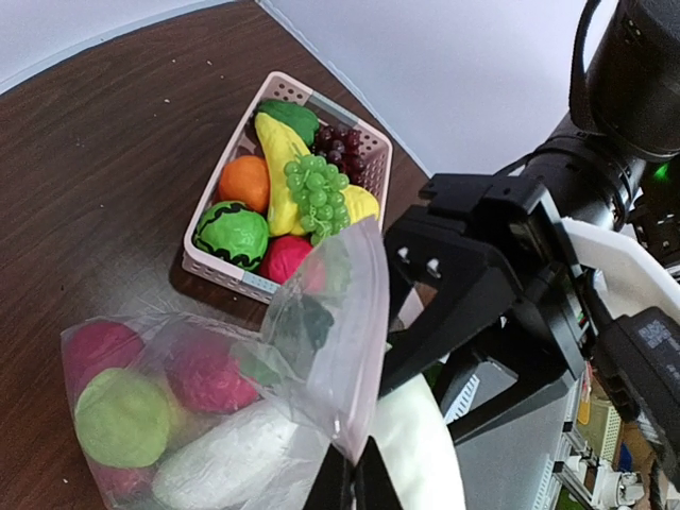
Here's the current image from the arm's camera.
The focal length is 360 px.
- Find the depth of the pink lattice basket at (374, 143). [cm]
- About 51.4cm.
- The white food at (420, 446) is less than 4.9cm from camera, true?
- no
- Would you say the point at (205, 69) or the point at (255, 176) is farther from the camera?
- the point at (205, 69)
